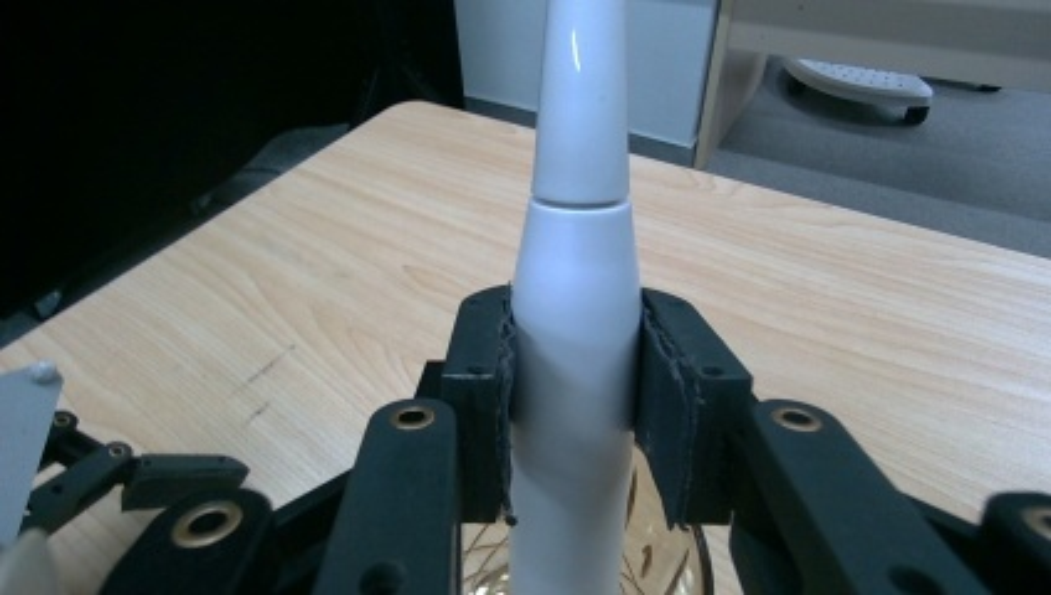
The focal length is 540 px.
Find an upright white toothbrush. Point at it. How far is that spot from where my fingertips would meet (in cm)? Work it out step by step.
Where the fingertips would meet: pixel (567, 328), depth ≈ 11.2 cm
Upright white toothbrush: pixel (571, 373), depth ≈ 8.7 cm
Ahead = object depth - fingertip depth = 8.7 - 11.2 = -2.5 cm
Right of the fingertips ≈ -0.1 cm
Down from the fingertips ≈ 0.6 cm
Straight-line distance = sqrt(ahead^2 + right^2 + down^2) = sqrt((-2.5)^2 + (-0.1)^2 + 0.6^2) = 2.6 cm
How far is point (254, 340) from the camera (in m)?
0.30
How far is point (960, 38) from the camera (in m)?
0.98
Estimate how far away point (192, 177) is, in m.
1.31
